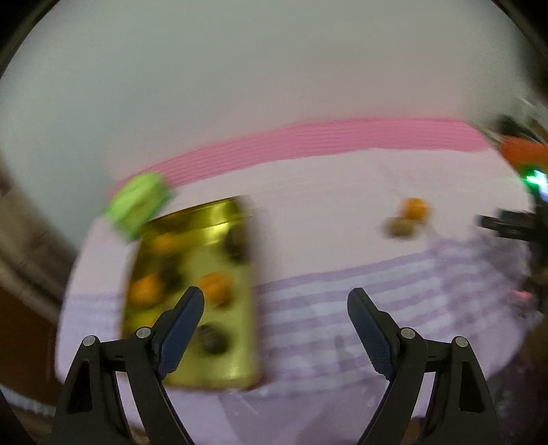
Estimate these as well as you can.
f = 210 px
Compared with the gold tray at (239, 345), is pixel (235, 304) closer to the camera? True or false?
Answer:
false
